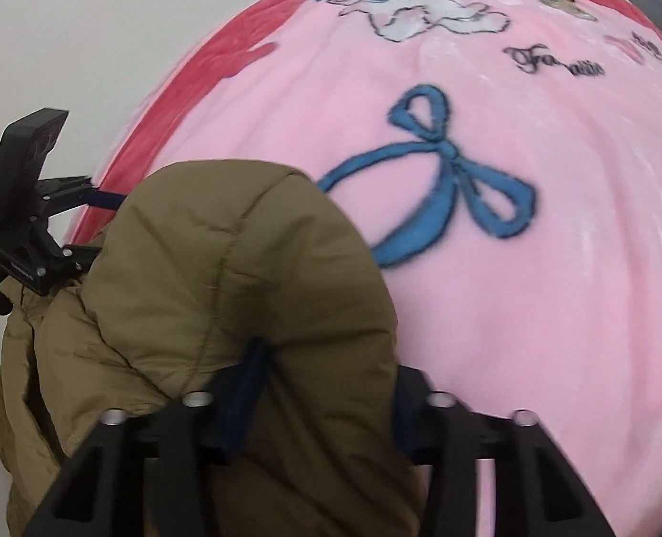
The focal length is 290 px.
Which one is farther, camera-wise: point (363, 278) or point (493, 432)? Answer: Point (363, 278)
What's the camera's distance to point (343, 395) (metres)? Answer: Approx. 0.096 m
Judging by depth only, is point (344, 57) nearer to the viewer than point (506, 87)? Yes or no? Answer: No
